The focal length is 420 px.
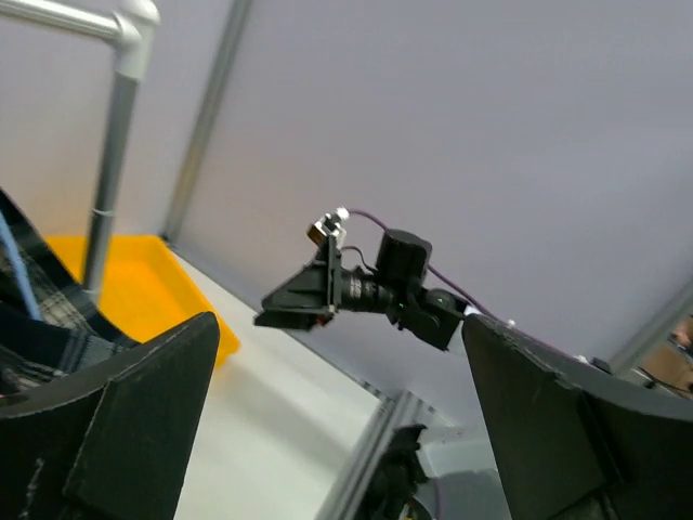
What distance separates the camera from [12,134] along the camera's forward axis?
0.64 metres

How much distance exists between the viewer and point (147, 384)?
0.317 feet

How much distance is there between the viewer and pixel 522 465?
0.10 meters

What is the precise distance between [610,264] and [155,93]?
934 mm

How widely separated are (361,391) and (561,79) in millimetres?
720

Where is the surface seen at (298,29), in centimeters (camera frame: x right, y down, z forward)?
(-10.2, -47.9, 85.6)

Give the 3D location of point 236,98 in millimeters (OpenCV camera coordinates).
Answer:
(-251, -373, 945)

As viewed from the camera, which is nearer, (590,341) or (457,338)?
(457,338)

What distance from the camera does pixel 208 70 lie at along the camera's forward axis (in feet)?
3.00

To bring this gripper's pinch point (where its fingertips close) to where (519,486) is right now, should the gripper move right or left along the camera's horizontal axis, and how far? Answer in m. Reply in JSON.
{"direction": "right", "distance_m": 0.044}

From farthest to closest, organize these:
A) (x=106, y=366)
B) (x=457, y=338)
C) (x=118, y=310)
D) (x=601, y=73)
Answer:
1. (x=118, y=310)
2. (x=601, y=73)
3. (x=457, y=338)
4. (x=106, y=366)

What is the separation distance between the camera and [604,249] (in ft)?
2.55

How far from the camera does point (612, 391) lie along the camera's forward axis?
0.08 m

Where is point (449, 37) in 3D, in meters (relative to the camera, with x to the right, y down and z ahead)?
(0.187, -0.415, 0.768)

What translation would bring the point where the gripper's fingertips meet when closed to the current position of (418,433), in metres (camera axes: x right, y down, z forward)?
(0.113, 0.250, 0.517)

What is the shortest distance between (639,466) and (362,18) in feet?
2.96

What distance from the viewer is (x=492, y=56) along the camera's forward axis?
0.75m

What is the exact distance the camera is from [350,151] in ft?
2.92

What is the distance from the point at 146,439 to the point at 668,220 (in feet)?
2.91

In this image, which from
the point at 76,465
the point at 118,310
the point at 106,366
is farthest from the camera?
the point at 118,310

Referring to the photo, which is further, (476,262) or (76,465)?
(476,262)

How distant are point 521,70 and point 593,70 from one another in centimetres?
11.6

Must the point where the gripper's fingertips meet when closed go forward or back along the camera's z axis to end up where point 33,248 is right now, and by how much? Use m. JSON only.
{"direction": "forward", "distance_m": 0.251}

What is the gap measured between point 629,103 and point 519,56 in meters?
0.20

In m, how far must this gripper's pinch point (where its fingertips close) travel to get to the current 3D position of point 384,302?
0.43

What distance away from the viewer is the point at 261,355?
2.874ft
